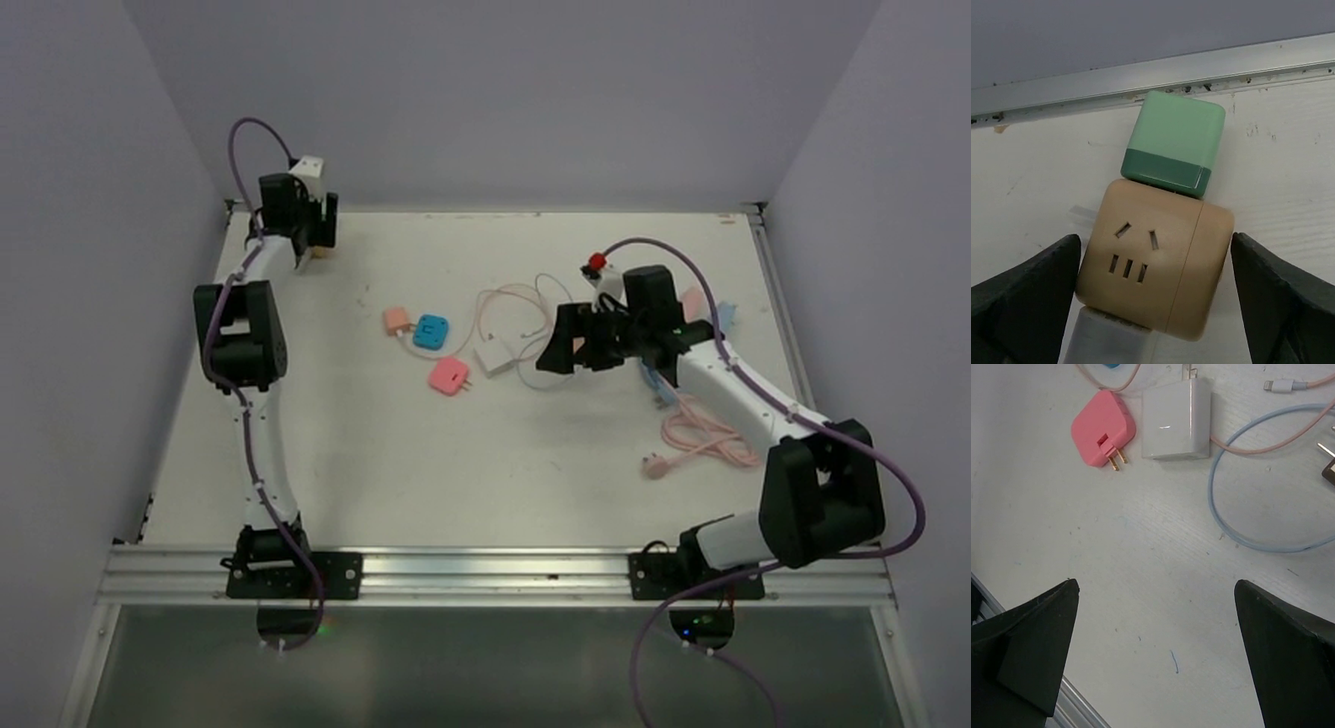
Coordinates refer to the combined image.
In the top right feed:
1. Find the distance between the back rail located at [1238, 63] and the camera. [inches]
About 8.2 in.
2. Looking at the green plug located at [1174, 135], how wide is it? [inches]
About 1.5 in.
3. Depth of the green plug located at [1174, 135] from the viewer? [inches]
About 5.7 in.
